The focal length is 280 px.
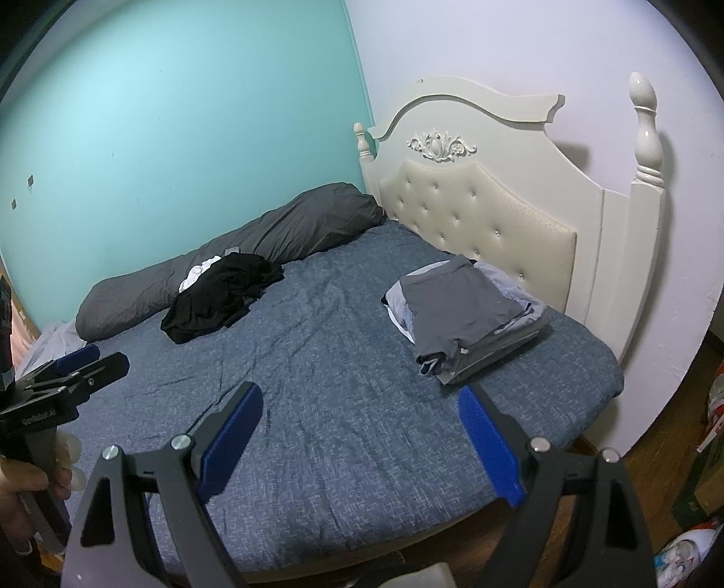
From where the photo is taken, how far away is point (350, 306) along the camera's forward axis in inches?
34.25

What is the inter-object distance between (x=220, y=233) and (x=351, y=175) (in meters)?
0.80

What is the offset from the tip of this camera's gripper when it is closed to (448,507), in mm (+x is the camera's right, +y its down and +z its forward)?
(130, 256, 198)

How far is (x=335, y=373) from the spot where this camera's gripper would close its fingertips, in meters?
0.53

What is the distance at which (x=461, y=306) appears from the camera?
50.7 centimetres

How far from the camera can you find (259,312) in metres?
0.96

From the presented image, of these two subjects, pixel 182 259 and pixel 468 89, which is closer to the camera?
pixel 468 89

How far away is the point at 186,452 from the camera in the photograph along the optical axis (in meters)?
0.07

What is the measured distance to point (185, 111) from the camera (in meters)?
0.96

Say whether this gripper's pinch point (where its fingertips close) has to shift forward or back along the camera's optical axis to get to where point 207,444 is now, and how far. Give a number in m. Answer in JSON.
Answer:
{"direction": "back", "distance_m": 0.058}

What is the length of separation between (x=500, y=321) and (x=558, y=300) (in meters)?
0.28

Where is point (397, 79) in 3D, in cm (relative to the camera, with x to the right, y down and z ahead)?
(16.1, -104.4, 92.1)

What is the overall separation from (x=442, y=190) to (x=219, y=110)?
4.002ft

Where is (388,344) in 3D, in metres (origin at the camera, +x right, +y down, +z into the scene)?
(0.066, 0.080, 0.678)

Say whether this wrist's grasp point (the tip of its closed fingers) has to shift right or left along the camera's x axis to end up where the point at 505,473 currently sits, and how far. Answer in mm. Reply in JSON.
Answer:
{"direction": "right", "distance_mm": 46}

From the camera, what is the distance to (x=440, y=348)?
0.43 meters

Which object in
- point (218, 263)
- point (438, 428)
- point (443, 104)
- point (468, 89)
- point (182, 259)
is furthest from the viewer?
point (182, 259)

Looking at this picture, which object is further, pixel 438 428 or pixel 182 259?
pixel 182 259

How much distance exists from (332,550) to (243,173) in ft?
5.12

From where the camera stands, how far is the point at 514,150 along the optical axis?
0.52m

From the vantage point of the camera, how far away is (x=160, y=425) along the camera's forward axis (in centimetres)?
55.9

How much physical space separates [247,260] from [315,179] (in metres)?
0.63

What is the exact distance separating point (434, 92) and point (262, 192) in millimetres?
1024

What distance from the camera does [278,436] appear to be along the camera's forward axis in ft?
1.68

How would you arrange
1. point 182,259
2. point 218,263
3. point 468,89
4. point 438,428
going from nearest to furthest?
point 438,428, point 468,89, point 218,263, point 182,259

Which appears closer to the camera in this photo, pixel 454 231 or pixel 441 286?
pixel 441 286

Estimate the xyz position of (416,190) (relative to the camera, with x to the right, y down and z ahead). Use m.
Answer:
(0.220, -0.479, 1.010)
